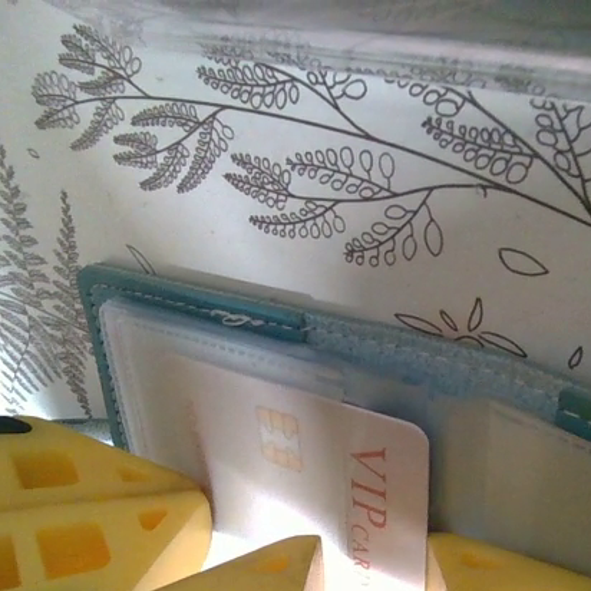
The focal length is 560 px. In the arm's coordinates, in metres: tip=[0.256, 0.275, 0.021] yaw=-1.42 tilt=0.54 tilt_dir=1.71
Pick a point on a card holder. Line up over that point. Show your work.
Card holder: at (551, 472)
Going straight down, the gripper lands at: (377, 551)
Gap right in the image: about 0.025 m
Gap up in the image: about 0.023 m
Image right, in the arm's axes = (cos(yaw), sin(yaw)) = (cos(-1.42), sin(-1.42)) = (0.150, -0.989)
Image up, in the arm's axes = (-sin(yaw), cos(yaw)) = (0.989, 0.150)
Move = gap right * image right + gap up * image up = 0.025 * (0.150, -0.989) + 0.023 * (0.989, 0.150) = (0.026, -0.021) m
New position = tip + move = (0.256, 0.275) + (0.026, -0.021) = (0.282, 0.254) m
Length of the move = sqrt(0.026^2 + (-0.021)^2) = 0.033 m
Lined up before the move (within 0.02 m)? 0.033 >= 0.02, so no
